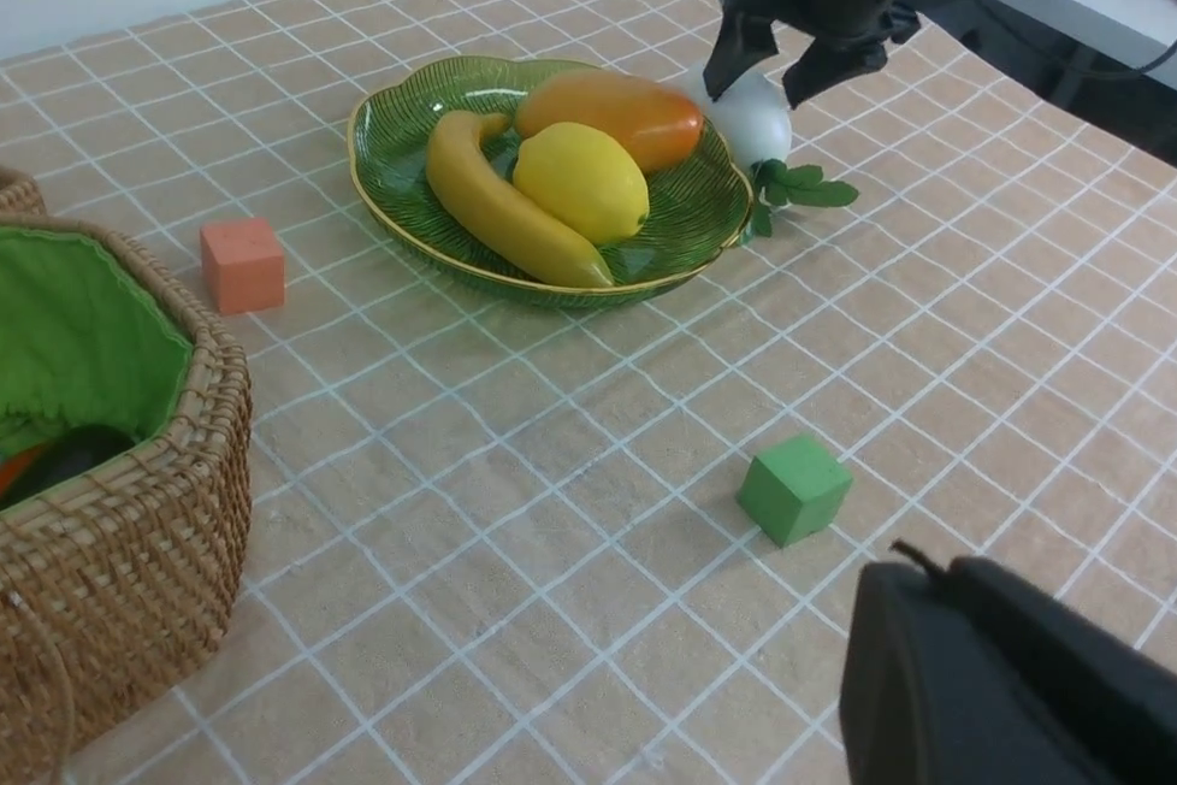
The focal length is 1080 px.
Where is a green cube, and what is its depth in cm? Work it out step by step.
Location: (797, 482)
Edges: (757, 523), (830, 454)
Apparent span = sqrt((830 - 757)**2 + (523 - 454)**2) = 100 px
Physical span ~ 5.0 cm
Distance from the camera = focal length * physical span / apparent span = 1080 * 5.0 / 100 = 54.0 cm
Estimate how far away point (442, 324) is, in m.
0.63
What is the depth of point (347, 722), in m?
0.44
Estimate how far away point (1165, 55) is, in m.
1.13
